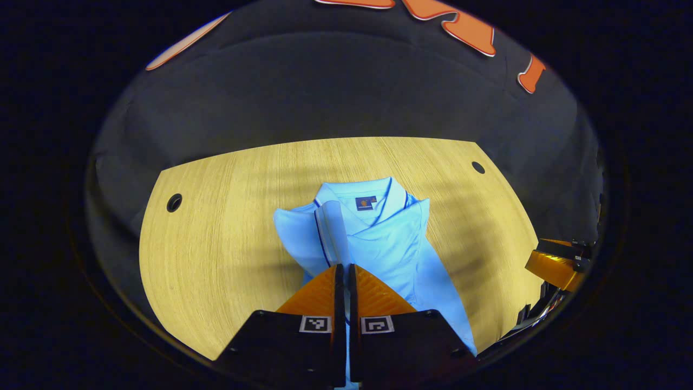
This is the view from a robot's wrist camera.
The estimated depth of the spot at (364,135) from the camera is 429 mm.
Comparing the spot at (377,131) and the spot at (236,292), the smaller distance from the camera belongs to the spot at (236,292).
Measured from the camera, the spot at (370,97) is 299 mm away.
In this image, the depth of the spot at (326,192) is roughly 321 mm.
